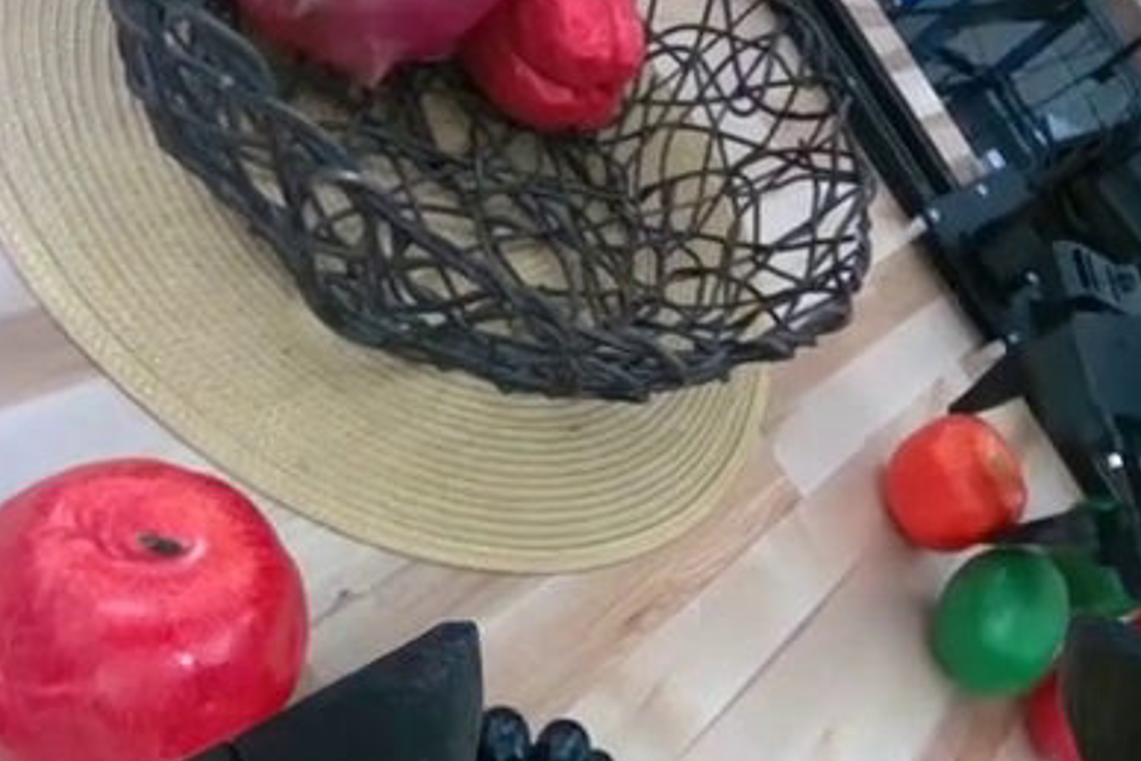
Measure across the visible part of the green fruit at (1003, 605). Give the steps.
Real size: about 7.7 cm
Endpoints: (989, 694), (1013, 549)
Size in the image = sqrt((1013 - 989)^2 + (694 - 549)^2) = 147 px
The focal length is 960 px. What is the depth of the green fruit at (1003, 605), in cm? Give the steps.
Depth = focal length * real size / size in the image = 960 * 7.7 / 147 = 50.3 cm
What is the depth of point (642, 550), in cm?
41.1
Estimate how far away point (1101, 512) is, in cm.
44.3
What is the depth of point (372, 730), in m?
0.078
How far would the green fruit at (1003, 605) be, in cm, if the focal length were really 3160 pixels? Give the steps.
Depth = focal length * real size / size in the image = 3160 * 7.7 / 147 = 165.5 cm
